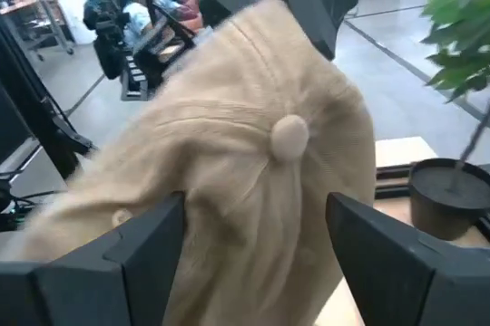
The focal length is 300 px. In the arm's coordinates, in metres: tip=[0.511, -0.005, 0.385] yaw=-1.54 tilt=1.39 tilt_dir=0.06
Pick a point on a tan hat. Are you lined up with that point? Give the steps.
Tan hat: pixel (249, 137)
Spot straight below the gripper: (257, 230)
Gap right in the image ≈ 0.000 m
Gap up in the image ≈ 0.011 m
Image right, in the arm's axes = (cos(yaw), sin(yaw)) = (cos(-1.54), sin(-1.54)) = (0.031, -1.000)
Image up, in the arm's axes = (-sin(yaw), cos(yaw)) = (1.000, 0.031)
Move = gap right × image right + gap up × image up = 0.000 × (0.031, -1.000) + 0.011 × (1.000, 0.031) = (0.011, 0.000) m
Goal = tip + move = (0.511, -0.005) + (0.011, 0.000) = (0.522, -0.005) m
Distance to move = √(0.011² + 0.000²) = 0.011 m
Lined up (within 0.02 m)? 0.011 < 0.02, so yes
